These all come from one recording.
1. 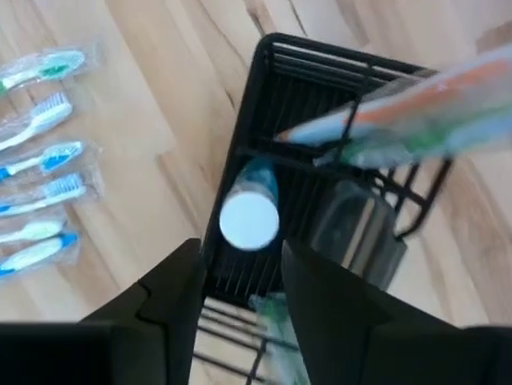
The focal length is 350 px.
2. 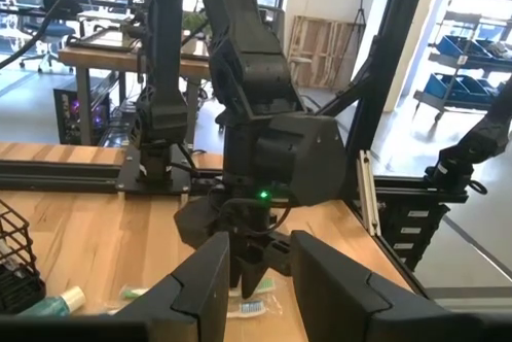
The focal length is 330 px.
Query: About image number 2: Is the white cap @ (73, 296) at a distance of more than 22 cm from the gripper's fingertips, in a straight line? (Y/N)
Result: Y.
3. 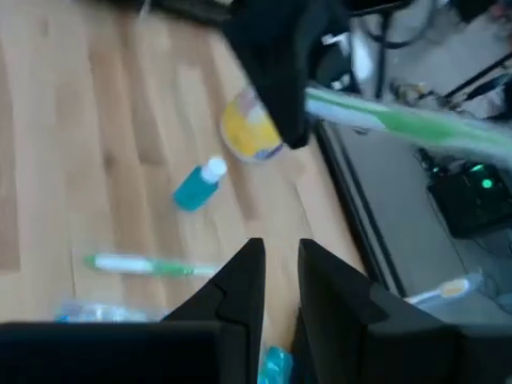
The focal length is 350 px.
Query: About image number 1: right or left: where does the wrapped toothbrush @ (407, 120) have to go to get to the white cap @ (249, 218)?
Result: Left.
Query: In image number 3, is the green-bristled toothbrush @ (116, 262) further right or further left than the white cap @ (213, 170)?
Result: Left.
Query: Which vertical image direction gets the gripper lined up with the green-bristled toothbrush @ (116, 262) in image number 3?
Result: Down.
